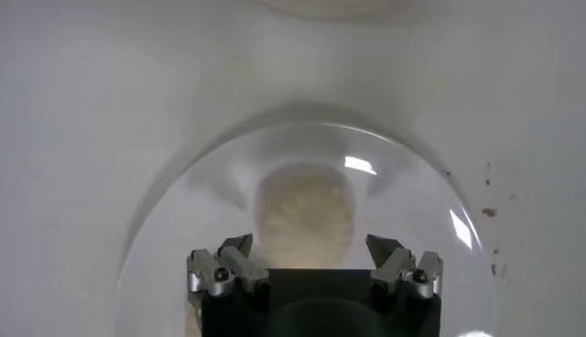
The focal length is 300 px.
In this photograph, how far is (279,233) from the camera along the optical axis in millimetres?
259

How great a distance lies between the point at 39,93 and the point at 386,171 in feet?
0.993

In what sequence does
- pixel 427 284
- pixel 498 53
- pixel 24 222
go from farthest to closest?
pixel 498 53
pixel 24 222
pixel 427 284

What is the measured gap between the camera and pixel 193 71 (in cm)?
26.6

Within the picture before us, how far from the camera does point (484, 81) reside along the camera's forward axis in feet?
0.994

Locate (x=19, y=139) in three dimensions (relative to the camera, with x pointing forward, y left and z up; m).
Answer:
(0.244, 0.227, 0.025)

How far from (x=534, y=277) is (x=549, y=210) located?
0.229 feet

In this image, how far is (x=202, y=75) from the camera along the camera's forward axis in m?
0.267

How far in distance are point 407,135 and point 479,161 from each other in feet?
0.262

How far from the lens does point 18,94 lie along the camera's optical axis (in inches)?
9.71

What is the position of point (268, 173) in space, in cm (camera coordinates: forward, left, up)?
(25.4, 2.3, -0.3)

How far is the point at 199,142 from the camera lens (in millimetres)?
263

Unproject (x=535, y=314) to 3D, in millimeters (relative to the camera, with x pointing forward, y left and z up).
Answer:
(297, -238, -144)

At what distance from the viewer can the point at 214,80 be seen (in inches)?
10.54

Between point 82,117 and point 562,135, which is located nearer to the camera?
point 82,117

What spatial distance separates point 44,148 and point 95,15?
0.122m

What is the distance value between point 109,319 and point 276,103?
0.230 metres

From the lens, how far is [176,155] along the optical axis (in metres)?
0.259

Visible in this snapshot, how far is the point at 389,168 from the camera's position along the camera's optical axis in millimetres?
266

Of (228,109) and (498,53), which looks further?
(498,53)

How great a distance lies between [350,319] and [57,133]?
0.889 ft

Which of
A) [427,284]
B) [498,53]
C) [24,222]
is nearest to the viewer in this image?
[427,284]

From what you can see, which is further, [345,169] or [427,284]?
[345,169]
